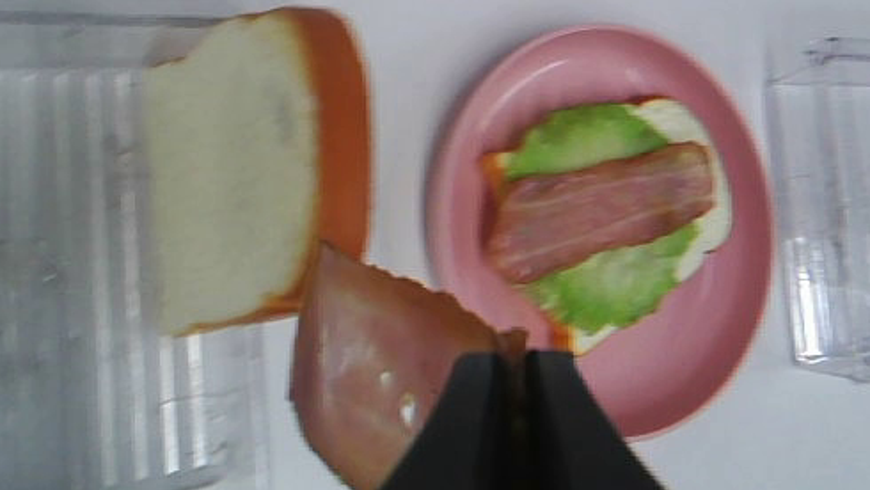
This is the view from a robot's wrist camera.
Q1. Which is the far one, the slice @ [256, 121] or the bacon strip @ [556, 219]?
A1. bacon strip

Q2. Judging by the image, how wide do you think the bacon strip @ [556, 219] is (meters)? Round it. Leave out the unit.
A2. 0.04

Q3. Could you estimate how far the plate is from the camera (meters)? Round it. Leave out the unit.
A3. 0.46

